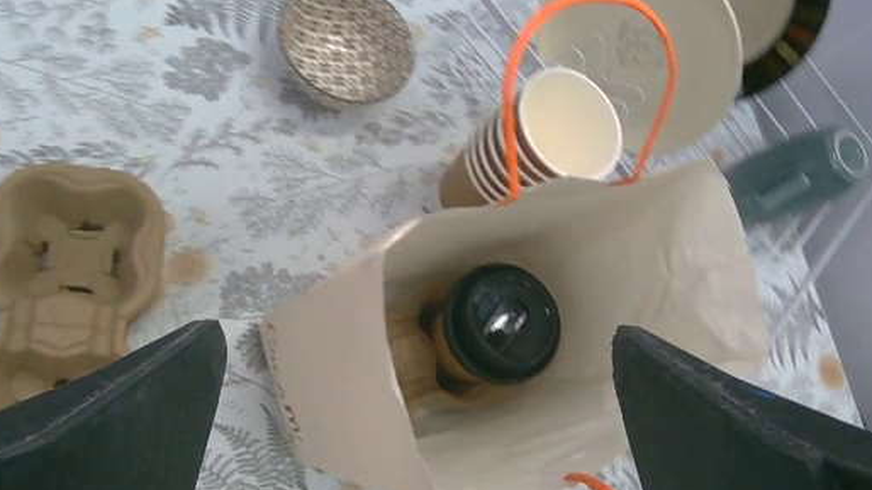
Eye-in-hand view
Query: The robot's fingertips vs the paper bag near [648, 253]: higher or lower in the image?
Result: lower
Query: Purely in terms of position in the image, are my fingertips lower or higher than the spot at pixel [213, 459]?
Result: higher
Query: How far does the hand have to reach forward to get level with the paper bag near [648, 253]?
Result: roughly 18.5 cm
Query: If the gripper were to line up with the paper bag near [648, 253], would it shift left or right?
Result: right
